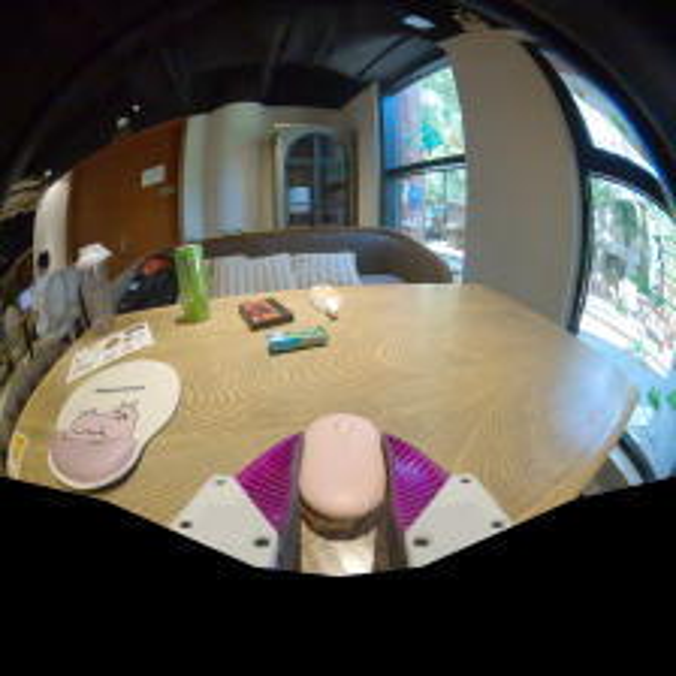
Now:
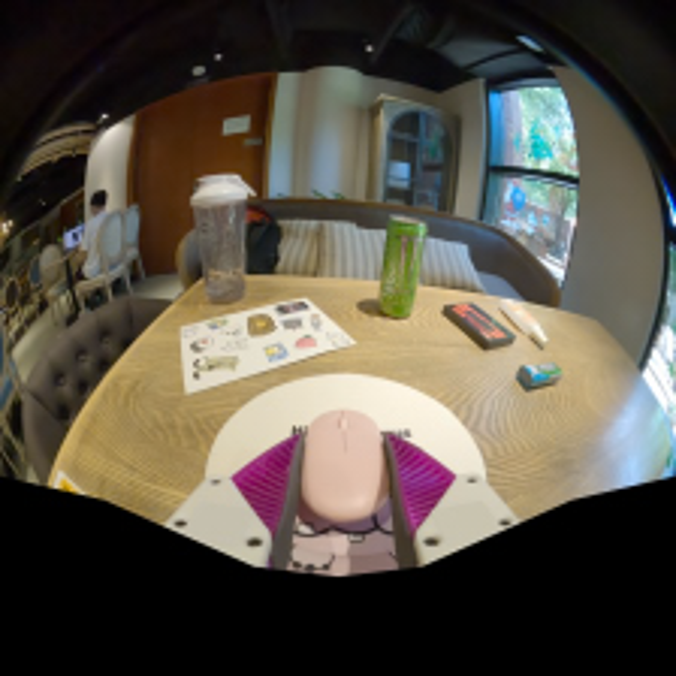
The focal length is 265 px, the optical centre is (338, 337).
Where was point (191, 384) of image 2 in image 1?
[70, 379]
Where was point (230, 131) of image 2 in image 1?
[148, 182]
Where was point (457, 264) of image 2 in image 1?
[336, 272]
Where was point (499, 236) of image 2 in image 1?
[386, 236]
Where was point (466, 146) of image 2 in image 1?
[362, 157]
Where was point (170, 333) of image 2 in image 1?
[70, 357]
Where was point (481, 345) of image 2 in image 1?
[250, 327]
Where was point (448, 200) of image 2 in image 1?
[350, 214]
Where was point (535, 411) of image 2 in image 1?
[266, 372]
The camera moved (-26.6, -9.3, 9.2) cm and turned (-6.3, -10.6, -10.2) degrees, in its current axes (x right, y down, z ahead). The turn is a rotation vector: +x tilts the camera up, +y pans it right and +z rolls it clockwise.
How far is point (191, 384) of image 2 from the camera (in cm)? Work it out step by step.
Same point in image 1: (70, 379)
Lens distortion: too large to triangulate
Depth ≈ 25.6 cm
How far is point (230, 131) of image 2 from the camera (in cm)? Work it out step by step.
Same point in image 1: (148, 182)
Lens distortion: too large to triangulate
Depth ≈ 201.7 cm
